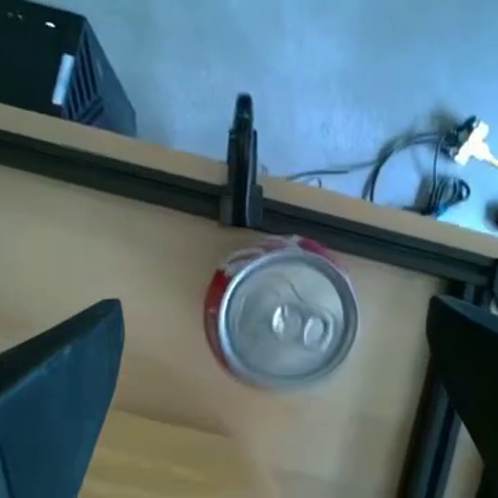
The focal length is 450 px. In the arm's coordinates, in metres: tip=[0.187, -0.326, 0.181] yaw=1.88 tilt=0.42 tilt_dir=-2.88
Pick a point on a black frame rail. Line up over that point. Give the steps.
Black frame rail: pixel (484, 278)
Spot straight below the gripper: (259, 306)
Gap right in the picture ≈ 0.154 m
Gap up in the picture ≈ 0.012 m
Picture right, in the arm's axes = (cos(yaw), sin(yaw)) = (cos(1.88), sin(1.88)) = (-0.304, 0.953)
Picture up, in the arm's axes = (-sin(yaw), cos(yaw)) = (-0.953, -0.304)
Move = gap right × picture right + gap up × picture up = 0.154 × (-0.304, 0.953) + 0.012 × (-0.953, -0.304) = (-0.058, 0.143) m
Target = tip + move = (0.187, -0.326) + (-0.058, 0.143) = (0.129, -0.183) m
Distance to move = √((-0.058)² + 0.143²) = 0.154 m
Lined up to begin with (within 0.02 m)? 0.154 ≥ 0.02, so no
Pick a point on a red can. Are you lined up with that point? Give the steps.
Red can: pixel (280, 302)
Spot straight below the gripper: (259, 306)
Gap right in the picture ≈ 0.008 m
Gap up in the picture ≈ 0.002 m
Picture right, in the arm's axes = (cos(yaw), sin(yaw)) = (cos(1.88), sin(1.88)) = (-0.304, 0.953)
Picture up, in the arm's axes = (-sin(yaw), cos(yaw)) = (-0.953, -0.304)
Move = gap right × picture right + gap up × picture up = 0.008 × (-0.304, 0.953) + 0.002 × (-0.953, -0.304) = (-0.004, 0.007) m
Target = tip + move = (0.187, -0.326) + (-0.004, 0.007) = (0.183, -0.319) m
Distance to move = √((-0.004)² + 0.007²) = 0.008 m
Lined up (within 0.02 m)? 0.008 < 0.02, so yes
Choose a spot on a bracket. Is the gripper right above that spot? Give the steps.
Bracket: pixel (242, 192)
Spot straight below the gripper: (259, 306)
Gap right in the picture ≈ -0.004 m
Gap up in the picture ≈ 0.064 m
Picture right, in the arm's axes = (cos(yaw), sin(yaw)) = (cos(1.88), sin(1.88)) = (-0.304, 0.953)
Picture up, in the arm's axes = (-sin(yaw), cos(yaw)) = (-0.953, -0.304)
Move = gap right × picture right + gap up × picture up = -0.004 × (-0.304, 0.953) + 0.064 × (-0.953, -0.304) = (-0.060, -0.023) m
Target = tip + move = (0.187, -0.326) + (-0.060, -0.023) = (0.127, -0.349) m
Distance to move = √((-0.060)² + (-0.023)²) = 0.064 m
Lined up (within 0.02 m)? 0.064 ≥ 0.02, so no
